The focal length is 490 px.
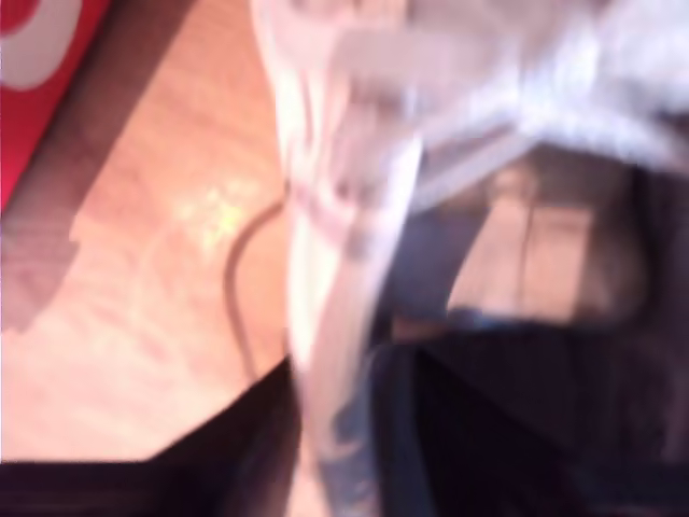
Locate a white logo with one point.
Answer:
(32, 65)

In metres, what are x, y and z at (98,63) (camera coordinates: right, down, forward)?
(-0.083, -0.065, 0.163)

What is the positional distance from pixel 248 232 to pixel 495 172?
0.271 feet

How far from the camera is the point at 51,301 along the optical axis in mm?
180

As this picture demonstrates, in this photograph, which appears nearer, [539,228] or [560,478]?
[560,478]

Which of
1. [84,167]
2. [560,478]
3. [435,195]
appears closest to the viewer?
[560,478]

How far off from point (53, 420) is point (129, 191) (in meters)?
0.096

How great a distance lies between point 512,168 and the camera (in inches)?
5.77

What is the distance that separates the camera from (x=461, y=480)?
0.300 feet

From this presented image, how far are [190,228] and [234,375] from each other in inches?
2.16

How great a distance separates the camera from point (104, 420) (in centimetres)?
18.6

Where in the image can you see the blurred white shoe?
(345, 194)

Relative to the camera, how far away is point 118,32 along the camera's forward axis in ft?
0.526

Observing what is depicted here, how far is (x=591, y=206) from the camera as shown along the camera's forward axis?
0.149m

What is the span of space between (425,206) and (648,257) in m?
0.070

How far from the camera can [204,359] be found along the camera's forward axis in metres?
0.177

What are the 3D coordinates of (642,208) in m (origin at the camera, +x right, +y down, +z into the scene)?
(0.087, -0.015, 0.148)

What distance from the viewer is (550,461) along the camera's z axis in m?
0.074

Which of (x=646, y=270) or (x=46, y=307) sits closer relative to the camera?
(x=646, y=270)
